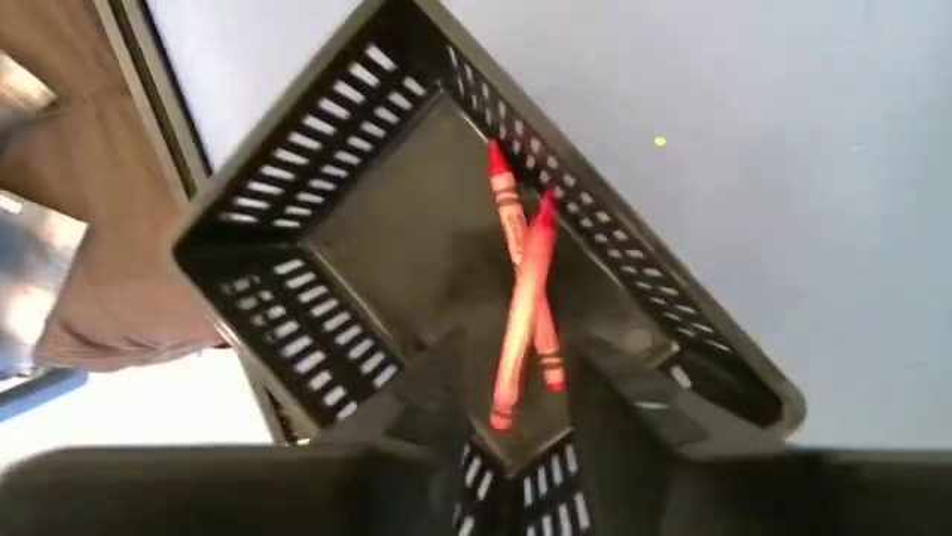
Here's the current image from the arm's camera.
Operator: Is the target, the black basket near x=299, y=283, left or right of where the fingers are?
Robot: left
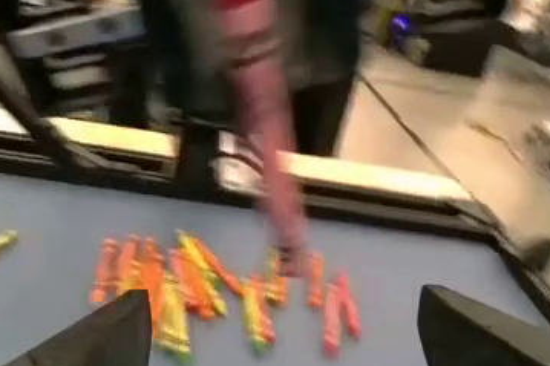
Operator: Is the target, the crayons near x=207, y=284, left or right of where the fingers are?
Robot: left
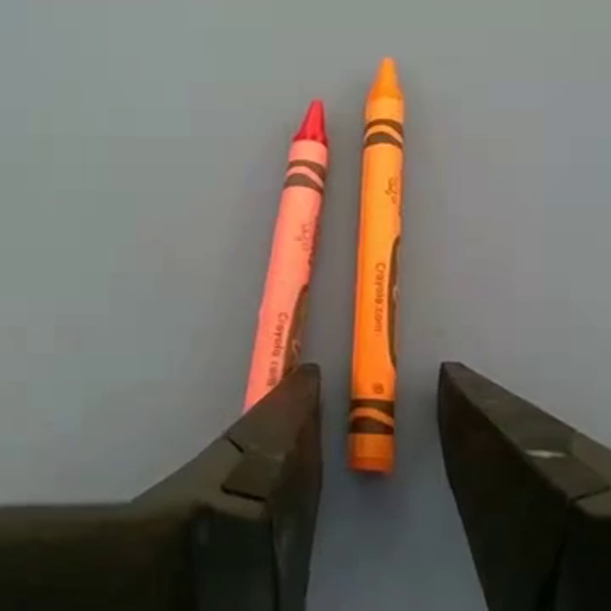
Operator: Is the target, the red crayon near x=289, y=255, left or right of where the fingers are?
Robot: left
